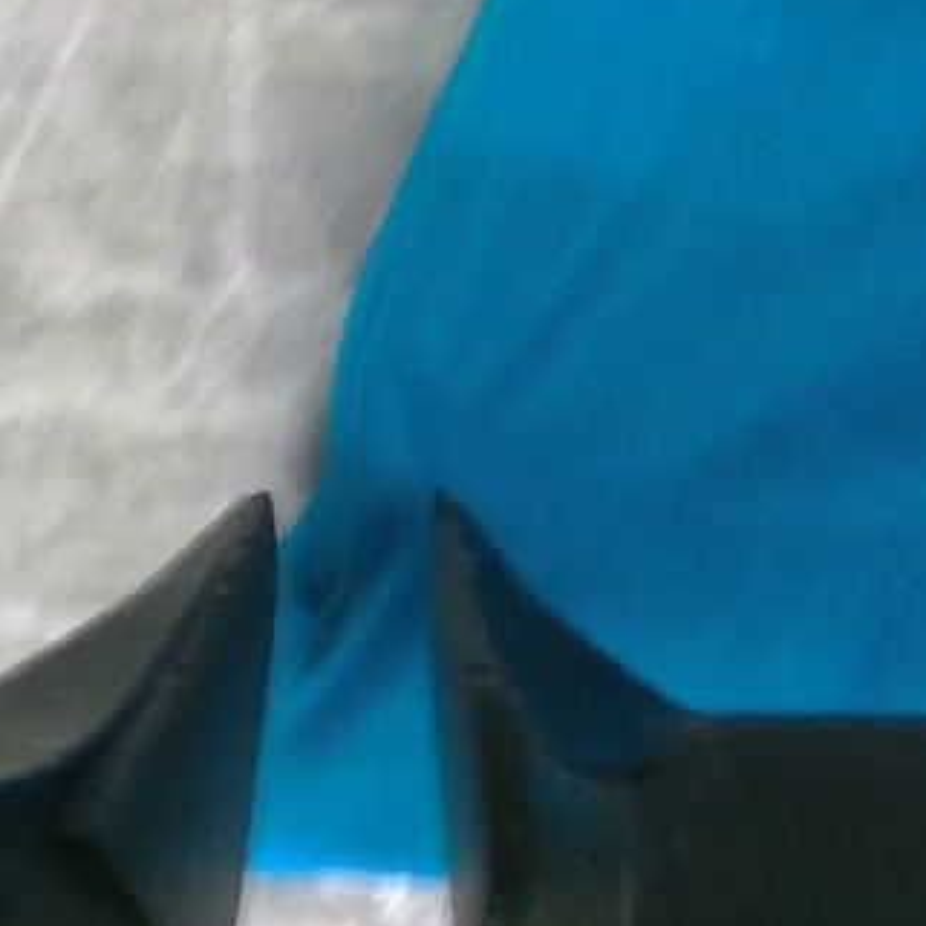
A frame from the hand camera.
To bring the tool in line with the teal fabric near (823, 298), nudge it right.
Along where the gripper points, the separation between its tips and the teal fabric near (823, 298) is 19 millimeters.
